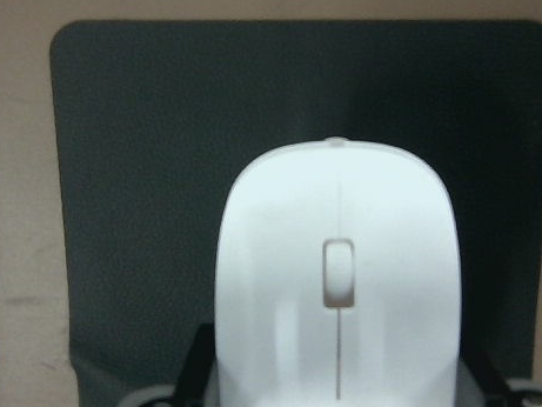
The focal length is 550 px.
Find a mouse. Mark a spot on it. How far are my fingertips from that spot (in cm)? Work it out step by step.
Where the fingertips would meet: pixel (329, 349), depth ≈ 16.0 cm
Mouse: pixel (338, 300), depth ≈ 13.2 cm
Ahead = object depth - fingertip depth = 13.2 - 16.0 = -2.8 cm
Right of the fingertips ≈ 0.0 cm
Down from the fingertips ≈ -2.2 cm
Total distance = sqrt(ahead^2 + right^2 + down^2) = sqrt((-2.8)^2 + 0.0^2 + (-2.2)^2) = 3.6 cm
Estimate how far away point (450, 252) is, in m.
0.134
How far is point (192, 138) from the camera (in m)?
0.183
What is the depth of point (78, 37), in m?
0.179
